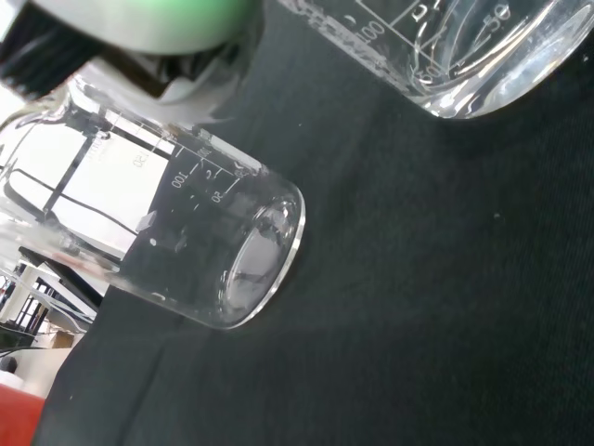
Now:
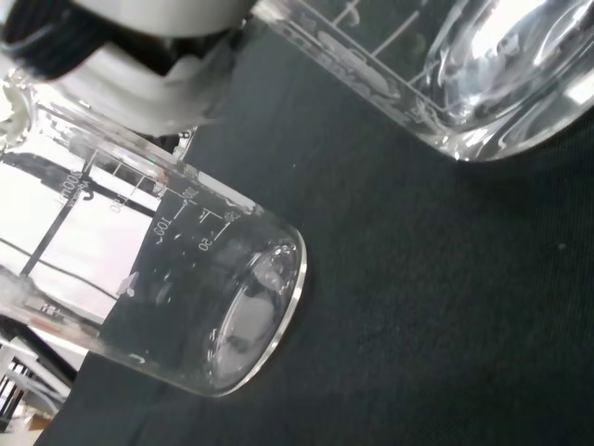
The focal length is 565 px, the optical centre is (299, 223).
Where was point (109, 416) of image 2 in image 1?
[133, 344]
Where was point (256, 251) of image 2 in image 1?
[262, 205]
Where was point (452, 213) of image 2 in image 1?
[424, 182]
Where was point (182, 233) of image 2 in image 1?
[197, 186]
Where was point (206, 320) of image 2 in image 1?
[217, 266]
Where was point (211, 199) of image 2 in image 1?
[222, 158]
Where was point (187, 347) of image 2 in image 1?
[200, 286]
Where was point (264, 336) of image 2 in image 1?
[267, 279]
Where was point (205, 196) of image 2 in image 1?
[217, 156]
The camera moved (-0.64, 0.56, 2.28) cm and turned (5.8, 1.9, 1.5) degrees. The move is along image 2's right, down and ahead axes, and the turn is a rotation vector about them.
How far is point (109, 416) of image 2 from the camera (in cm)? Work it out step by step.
In image 1: (133, 344)
Lens distortion: small
Corrected for the turn = (133, 344) rotated by (-5.8, -1.9, -1.5) degrees = (112, 412)
Parallax in y = 412 - 416 = -4 px, too small to triangulate
Depth ≈ 28.7 cm
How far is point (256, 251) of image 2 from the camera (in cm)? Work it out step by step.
In image 1: (262, 205)
Lens distortion: small
Corrected for the turn = (262, 205) rotated by (-5.8, -1.9, -1.5) degrees = (243, 264)
Parallax in x = 243 - 256 = -13 px
Pixels from centre = 243 - 299 = -56 px
Depth = (focal length * move right - pixels from centre * move ahead) / parallax = (565 * (-0.64) - (-56) * 2.28) / (-13) = (-361.6 - (-127.68)) / (-13) = -233.92 / (-13) = 18.0 cm
